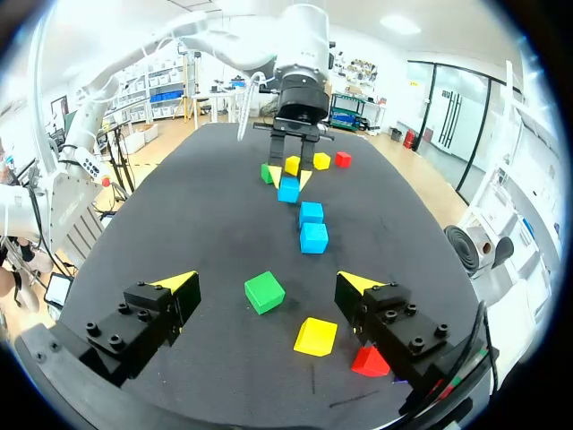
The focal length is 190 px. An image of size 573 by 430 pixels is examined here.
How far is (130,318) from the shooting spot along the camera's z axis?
46 mm

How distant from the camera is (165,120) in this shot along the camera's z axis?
3631 mm

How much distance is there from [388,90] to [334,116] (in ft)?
6.113

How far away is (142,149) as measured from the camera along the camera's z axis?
2.333m

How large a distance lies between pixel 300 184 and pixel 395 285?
0.815 ft

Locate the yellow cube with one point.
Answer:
[315,336]

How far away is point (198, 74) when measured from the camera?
3270 mm

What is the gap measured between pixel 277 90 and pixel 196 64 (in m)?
4.480

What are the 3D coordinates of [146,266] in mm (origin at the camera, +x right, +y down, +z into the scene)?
(-169, 78, 201)

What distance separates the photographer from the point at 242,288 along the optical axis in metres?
0.200

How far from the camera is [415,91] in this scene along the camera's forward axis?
9.824 ft

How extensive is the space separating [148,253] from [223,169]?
244 millimetres

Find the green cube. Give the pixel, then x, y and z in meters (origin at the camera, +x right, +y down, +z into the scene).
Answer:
(264, 292), at (-0.009, 0.081, 0.169)

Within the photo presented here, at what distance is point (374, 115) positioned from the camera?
3.810 meters

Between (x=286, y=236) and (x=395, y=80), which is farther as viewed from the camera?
(x=395, y=80)

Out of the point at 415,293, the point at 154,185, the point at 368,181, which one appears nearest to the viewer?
the point at 415,293

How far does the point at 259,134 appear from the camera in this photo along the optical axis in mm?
588

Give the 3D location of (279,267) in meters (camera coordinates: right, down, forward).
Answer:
(0.008, 0.074, 0.227)

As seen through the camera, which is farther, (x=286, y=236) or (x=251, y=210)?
(x=251, y=210)
